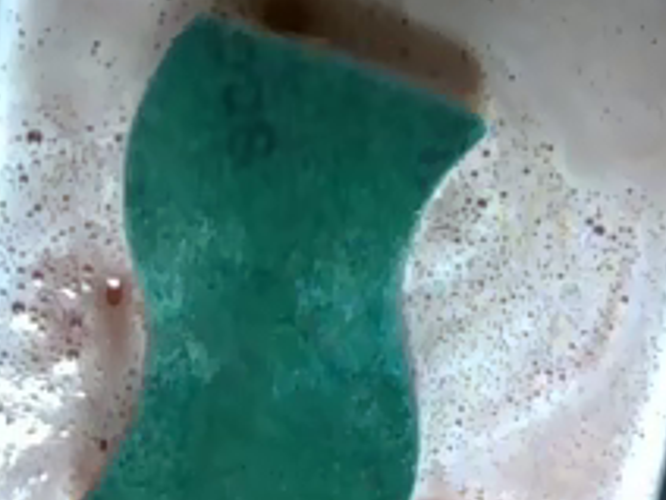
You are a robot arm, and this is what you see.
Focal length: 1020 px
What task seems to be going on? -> Something seems to be getting washed with soapy water.
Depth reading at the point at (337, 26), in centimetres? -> 23.1 centimetres
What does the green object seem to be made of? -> It seems to be made of a scouring-pad material, like a scrub sponge.
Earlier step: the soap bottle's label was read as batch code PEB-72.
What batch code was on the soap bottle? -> The batch code was PEB-72.
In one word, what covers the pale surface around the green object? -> Bubbles
